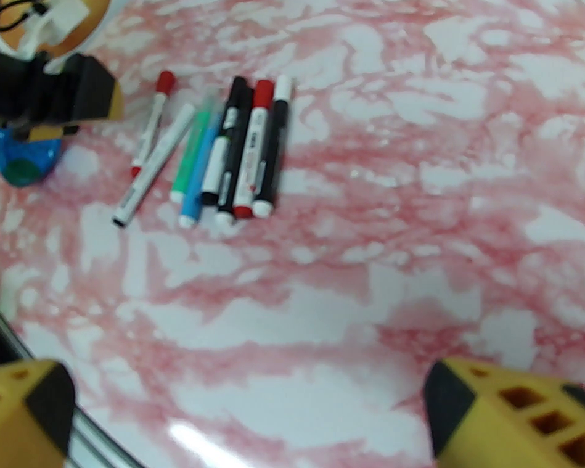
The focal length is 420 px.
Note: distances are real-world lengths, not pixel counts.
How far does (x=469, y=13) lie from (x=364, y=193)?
0.780ft

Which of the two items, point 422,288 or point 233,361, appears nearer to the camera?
point 422,288

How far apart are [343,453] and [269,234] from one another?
175 mm

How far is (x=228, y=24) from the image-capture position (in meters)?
0.47

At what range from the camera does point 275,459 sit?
0.25 meters

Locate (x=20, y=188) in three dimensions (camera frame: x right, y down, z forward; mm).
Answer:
(-374, -55, 475)

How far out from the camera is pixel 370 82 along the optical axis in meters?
0.35

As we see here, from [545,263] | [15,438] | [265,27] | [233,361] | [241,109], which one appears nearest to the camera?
[15,438]

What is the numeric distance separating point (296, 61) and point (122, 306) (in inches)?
11.51

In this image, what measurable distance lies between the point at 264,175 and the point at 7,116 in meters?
0.22

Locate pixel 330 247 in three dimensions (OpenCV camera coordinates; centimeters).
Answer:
(2.8, 1.0, 30.1)

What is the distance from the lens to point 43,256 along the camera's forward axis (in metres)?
0.40

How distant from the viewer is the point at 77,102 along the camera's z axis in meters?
0.29

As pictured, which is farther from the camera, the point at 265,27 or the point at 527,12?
the point at 265,27

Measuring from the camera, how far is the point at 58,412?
0.08 m

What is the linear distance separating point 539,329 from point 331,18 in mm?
372

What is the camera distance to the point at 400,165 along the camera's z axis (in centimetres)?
31.0

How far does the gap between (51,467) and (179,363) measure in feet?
0.76

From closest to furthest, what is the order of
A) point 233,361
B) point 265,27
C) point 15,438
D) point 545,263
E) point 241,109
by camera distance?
point 15,438, point 545,263, point 233,361, point 241,109, point 265,27

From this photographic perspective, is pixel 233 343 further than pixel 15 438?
Yes

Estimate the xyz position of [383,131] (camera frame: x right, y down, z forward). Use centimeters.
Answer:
(7.6, -8.3, 32.7)

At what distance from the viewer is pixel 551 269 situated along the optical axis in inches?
9.35

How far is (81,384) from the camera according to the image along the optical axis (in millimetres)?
315
